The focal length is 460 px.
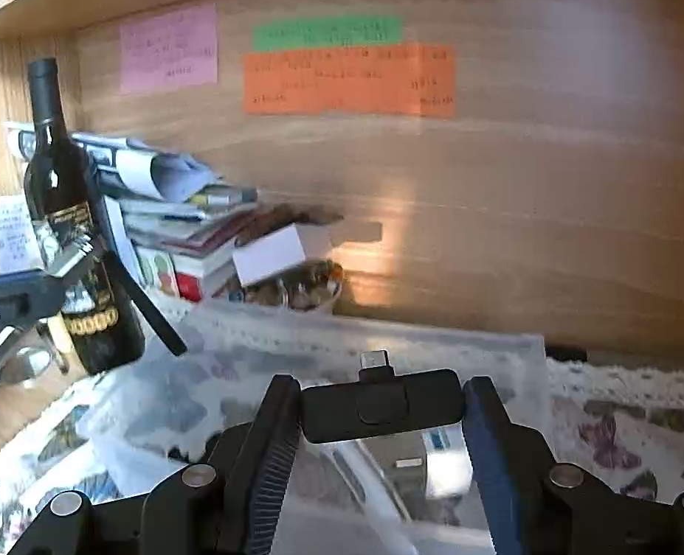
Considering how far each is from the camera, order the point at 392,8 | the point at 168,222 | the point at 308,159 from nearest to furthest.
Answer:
the point at 392,8 < the point at 168,222 < the point at 308,159

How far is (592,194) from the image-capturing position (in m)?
0.336

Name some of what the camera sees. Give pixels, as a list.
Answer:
- clear plastic box (316,380)

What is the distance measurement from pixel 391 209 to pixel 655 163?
24.0 cm

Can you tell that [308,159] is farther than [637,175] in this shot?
Yes

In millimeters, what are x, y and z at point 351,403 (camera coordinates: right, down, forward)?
(2, 33, 118)

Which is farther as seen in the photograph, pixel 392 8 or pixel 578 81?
pixel 392 8

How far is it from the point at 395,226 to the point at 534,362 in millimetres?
201

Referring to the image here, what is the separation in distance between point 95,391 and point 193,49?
0.343 m

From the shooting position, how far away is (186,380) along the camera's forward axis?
1.182 feet

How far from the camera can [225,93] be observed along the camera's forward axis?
0.422 m

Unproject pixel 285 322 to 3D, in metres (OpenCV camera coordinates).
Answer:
(-0.048, 0.038, 0.384)

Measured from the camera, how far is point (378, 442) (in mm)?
300

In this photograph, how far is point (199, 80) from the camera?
0.425m

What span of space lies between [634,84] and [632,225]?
121 millimetres

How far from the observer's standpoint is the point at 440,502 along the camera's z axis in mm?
249

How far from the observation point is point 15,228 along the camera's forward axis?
0.390 meters

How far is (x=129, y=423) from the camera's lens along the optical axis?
0.316 m
